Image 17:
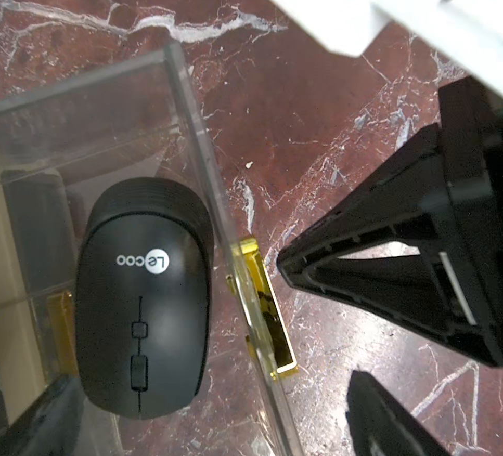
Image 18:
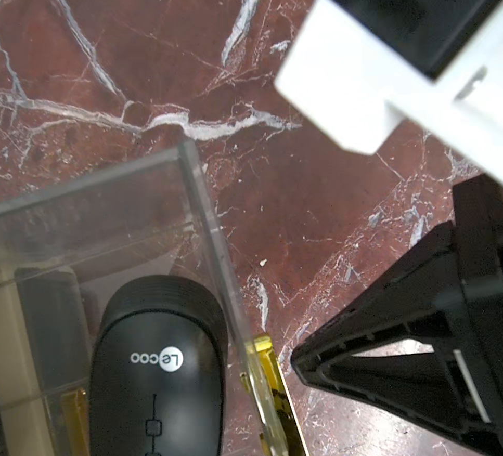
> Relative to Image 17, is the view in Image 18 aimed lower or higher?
higher
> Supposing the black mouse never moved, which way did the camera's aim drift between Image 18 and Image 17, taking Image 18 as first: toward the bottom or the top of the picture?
the bottom
